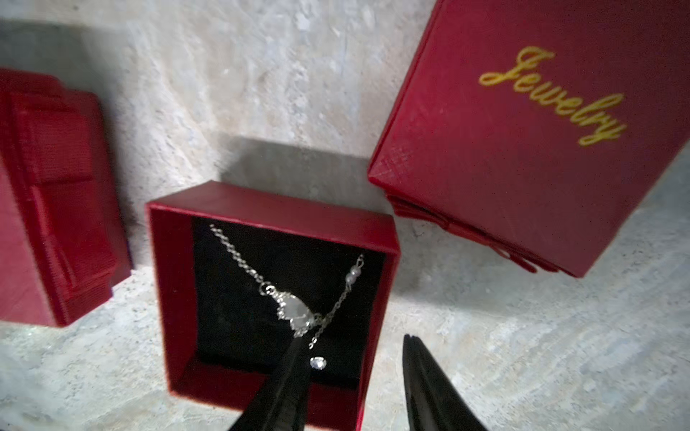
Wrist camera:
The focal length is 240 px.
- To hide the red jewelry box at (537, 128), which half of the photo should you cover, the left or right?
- Right
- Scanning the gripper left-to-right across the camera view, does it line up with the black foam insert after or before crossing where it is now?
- Before
